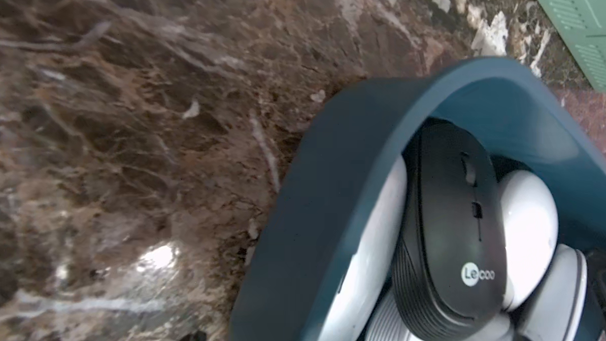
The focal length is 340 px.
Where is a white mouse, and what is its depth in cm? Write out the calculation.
Pixel: (529, 209)
Endpoints: (527, 171), (531, 292)
Apparent span = √((531 - 527)² + (292 - 171)²) = 121 px
Actual span ≈ 6.8 cm
Depth = focal length · actual span / apparent span = 340 · 6.8 / 121 = 19.1 cm
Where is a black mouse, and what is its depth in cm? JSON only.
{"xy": [451, 258], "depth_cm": 14.1}
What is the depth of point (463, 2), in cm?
17.7
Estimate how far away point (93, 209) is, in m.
0.108
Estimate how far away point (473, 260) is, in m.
0.148
